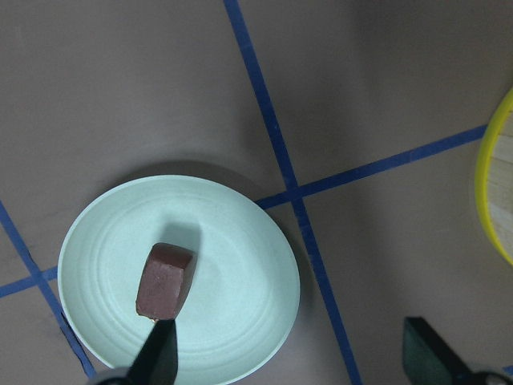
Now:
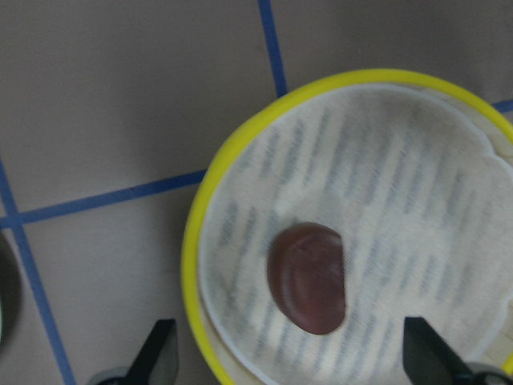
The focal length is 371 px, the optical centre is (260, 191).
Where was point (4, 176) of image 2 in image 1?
[284, 151]
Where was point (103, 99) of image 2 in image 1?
[384, 60]
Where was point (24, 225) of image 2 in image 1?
[304, 198]
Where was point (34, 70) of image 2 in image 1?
[314, 37]
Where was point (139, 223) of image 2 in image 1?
[416, 186]
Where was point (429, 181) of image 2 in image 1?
out of view
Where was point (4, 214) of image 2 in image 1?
[284, 189]
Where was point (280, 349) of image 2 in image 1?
out of view
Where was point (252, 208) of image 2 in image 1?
out of view
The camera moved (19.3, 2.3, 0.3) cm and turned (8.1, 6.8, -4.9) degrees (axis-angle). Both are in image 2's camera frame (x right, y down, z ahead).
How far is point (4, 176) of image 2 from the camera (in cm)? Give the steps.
Match in image 1: (284, 151)
Lens distortion: small
With the camera's turn undone = (284, 151) rotated by (-8.1, -6.8, 4.9) degrees = (241, 204)
Parallax in x = 241 - 4 = 237 px
Pixels from centre = 241 - 260 = -19 px
Depth = (focal length · move right - pixels from centre · move ahead) / parallax = (371 · 19.3 - (-19) · 0.3) / 237 = (7160.3 - (-5.7)) / 237 = 7166 / 237 = 30.2 cm
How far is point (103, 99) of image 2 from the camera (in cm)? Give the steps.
Match in image 1: (384, 60)
Lens distortion: small
With the camera's turn undone = (384, 60) rotated by (-8.1, -6.8, 4.9) degrees = (341, 128)
Parallax in x = 341 - 103 = 238 px
Pixels from centre = 341 - 260 = 81 px
Depth = (focal length · move right - pixels from centre · move ahead) / parallax = (371 · 19.3 - 81 · 0.3) / 238 = (7160.3 - 24.3) / 238 = 7136 / 238 = 30.0 cm
